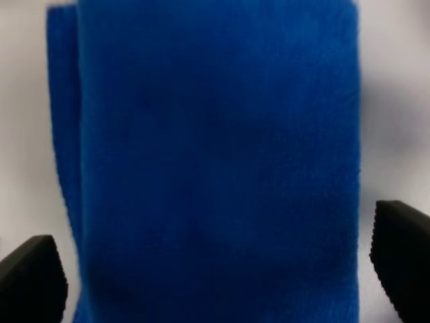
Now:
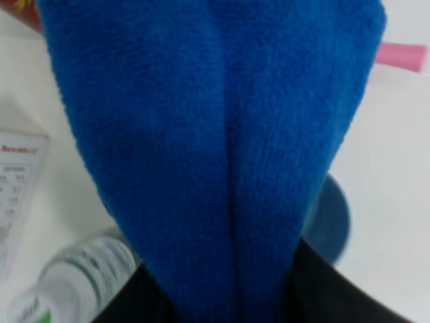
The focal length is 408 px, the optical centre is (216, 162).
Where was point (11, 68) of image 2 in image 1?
out of view
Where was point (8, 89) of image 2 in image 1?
out of view
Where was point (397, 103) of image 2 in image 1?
out of view
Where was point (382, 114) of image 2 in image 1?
out of view
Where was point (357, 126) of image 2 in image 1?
out of view
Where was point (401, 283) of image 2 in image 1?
out of view
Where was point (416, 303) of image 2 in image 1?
out of view
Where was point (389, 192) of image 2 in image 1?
out of view
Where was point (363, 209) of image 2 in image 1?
out of view
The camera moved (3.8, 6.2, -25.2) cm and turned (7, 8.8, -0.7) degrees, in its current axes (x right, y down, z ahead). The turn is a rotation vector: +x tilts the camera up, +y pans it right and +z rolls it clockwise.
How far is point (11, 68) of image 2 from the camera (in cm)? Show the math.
In image 1: out of view, so can't triangulate
Estimated depth ≈ 39.2 cm
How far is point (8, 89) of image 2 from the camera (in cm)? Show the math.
In image 1: out of view, so can't triangulate
Estimated depth ≈ 39.0 cm
